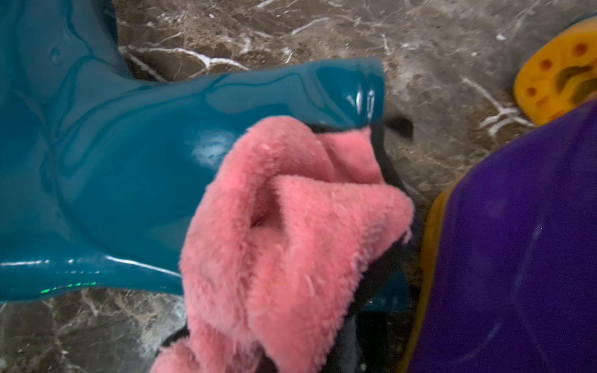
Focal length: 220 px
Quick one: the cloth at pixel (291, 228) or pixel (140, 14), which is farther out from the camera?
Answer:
pixel (140, 14)
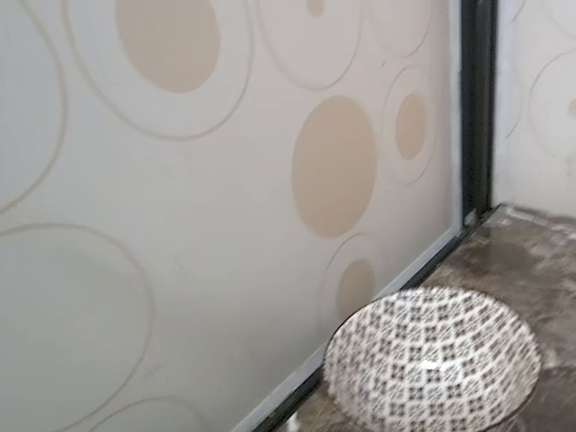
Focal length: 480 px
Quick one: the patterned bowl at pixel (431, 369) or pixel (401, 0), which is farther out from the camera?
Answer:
pixel (401, 0)
